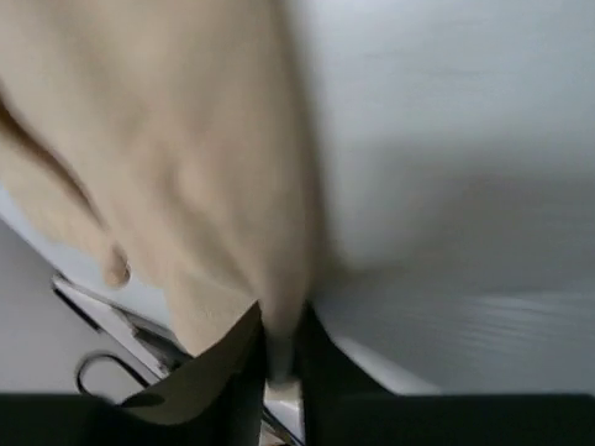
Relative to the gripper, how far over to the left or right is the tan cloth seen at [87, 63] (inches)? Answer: 2.2 in to the left
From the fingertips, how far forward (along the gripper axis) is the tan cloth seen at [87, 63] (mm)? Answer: about 44 mm
